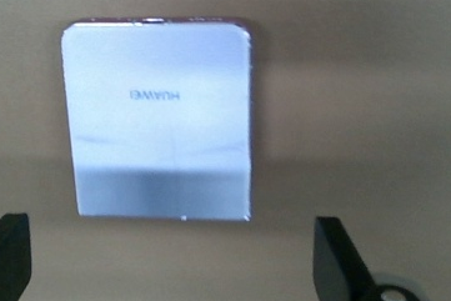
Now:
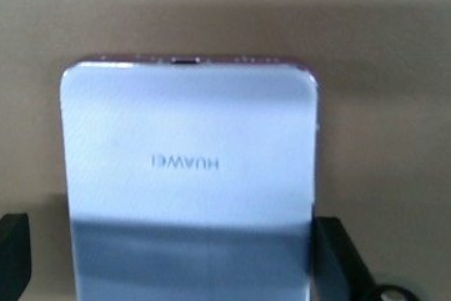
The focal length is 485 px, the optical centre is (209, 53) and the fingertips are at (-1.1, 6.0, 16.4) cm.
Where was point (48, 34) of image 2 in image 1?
[50, 3]
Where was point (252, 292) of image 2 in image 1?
[208, 194]
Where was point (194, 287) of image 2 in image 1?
[164, 193]
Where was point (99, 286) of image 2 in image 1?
[94, 195]
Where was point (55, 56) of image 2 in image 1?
[56, 21]
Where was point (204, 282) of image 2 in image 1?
[172, 187]
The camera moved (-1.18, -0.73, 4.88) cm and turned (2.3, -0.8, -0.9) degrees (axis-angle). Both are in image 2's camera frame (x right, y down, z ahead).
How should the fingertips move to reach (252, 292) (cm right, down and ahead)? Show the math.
Same point in image 1: (208, 194)
Lens distortion: small
Corrected for the turn = (208, 194) rotated by (-2.3, 0.8, 0.9) degrees = (212, 215)
Disparity in y = 215 - 292 = -77 px
Pixels from centre = 215 - 53 = 162 px
Depth = (focal length × move down - pixels from centre × move ahead) / disparity = (485 × (-0.73) - 162 × 4.88) / (-77) = (-354.05 - 790.56) / (-77) = -1144.61 / (-77) = 14.9 cm
Right of the camera = (x - centre x) × depth / focal length = (252 - 209) × 14.9 / 485 = 1.3 cm
Down from the camera = (y - centre y) × depth / focal length = (292 - 53) × 14.9 / 485 = 7.3 cm
From the fingertips = (right, down, depth) - fingertips = (1.3, 7.3, 14.9) - (-1.1, 6.0, 16.4) = (2.4, 1.3, -1.5) cm
Between the fingers? maybe
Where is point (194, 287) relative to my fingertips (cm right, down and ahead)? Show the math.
Same point in image 1: (164, 193)
Lens distortion: small
Corrected for the turn = (164, 193) rotated by (-2.3, 0.8, 0.9) degrees = (168, 213)
Disparity in y = 213 - 287 = -74 px
Pixels from centre = 213 - 53 = 160 px
Depth = (focal length × move down - pixels from centre × move ahead) / disparity = (485 × (-0.73) - 160 × 4.88) / (-74) = (-354.05 - 780.8) / (-74) = -1134.85 / (-74) = 15.3 cm
Right of the camera = (x - centre x) × depth / focal length = (194 - 209) × 15.3 / 485 = -0.5 cm
Down from the camera = (y - centre y) × depth / focal length = (287 - 53) × 15.3 / 485 = 7.4 cm
From the fingertips = (right, down, depth) - fingertips = (-0.5, 7.4, 15.3) - (-1.1, 6.0, 16.4) = (0.6, 1.4, -1.1) cm
Between the fingers? maybe
